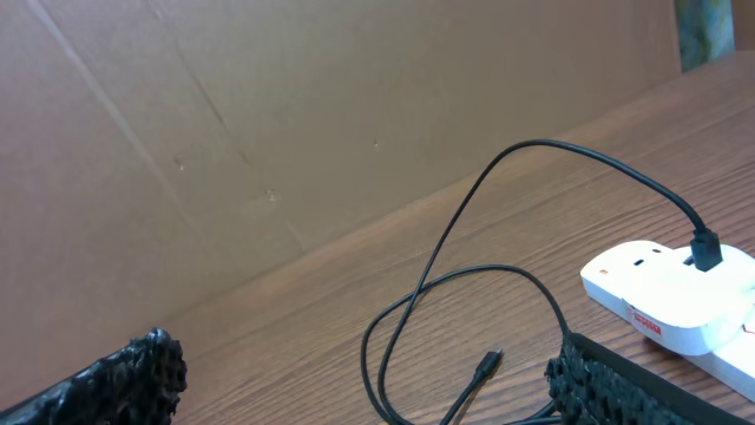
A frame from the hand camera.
The power strip is located 22.2cm from the end effector's fingertips.
